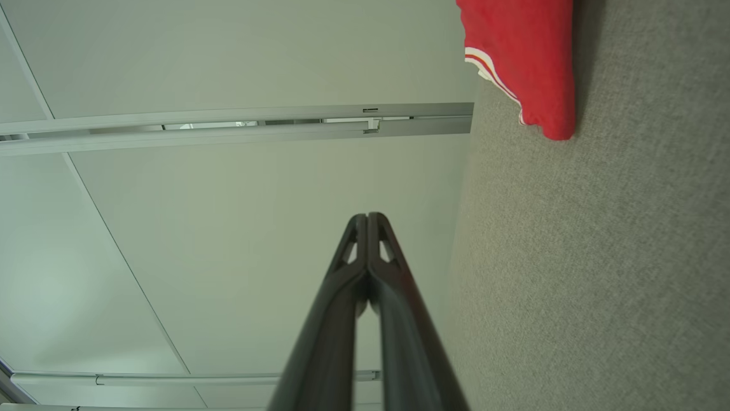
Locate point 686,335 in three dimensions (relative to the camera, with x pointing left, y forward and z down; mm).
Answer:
(-122, 118, 50)

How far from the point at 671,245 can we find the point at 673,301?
2.2 centimetres

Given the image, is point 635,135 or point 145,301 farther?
point 145,301

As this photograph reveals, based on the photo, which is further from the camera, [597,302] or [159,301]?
[159,301]

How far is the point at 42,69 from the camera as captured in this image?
1.275 feet

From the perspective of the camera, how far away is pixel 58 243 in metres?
0.525

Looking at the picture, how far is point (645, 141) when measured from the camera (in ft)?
0.414

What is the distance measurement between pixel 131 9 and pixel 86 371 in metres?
0.800

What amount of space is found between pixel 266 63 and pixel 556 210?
38.0 cm

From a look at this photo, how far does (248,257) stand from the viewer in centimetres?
55.5

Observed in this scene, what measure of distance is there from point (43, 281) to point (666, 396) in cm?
86.1

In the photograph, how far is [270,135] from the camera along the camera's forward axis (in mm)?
450

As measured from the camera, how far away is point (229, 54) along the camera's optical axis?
39.8 cm

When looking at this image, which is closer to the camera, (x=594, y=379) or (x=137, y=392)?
(x=594, y=379)

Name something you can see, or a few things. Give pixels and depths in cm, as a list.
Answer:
- garment (523, 40): 16.4 cm

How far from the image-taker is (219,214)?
509mm

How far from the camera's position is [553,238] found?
0.188 m

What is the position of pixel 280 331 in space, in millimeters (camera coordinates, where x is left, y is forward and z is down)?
(175, 650, 260)
